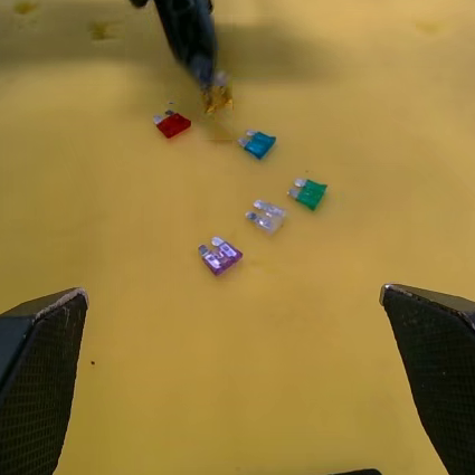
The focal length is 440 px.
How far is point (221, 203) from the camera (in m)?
0.246
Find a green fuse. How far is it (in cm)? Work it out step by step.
Location: (310, 192)
Opposite edges: (294, 185), (321, 198)
Size in the image = √((321 - 294)² + (198 - 185)²) = 30 px
Physical size ≈ 1.8 cm
Depth = focal length × physical size / size in the image = 440 × 1.8 / 30 = 26.4 cm
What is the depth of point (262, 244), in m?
0.236
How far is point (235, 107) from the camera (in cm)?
28.2
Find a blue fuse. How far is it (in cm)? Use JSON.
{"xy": [259, 142], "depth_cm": 26.5}
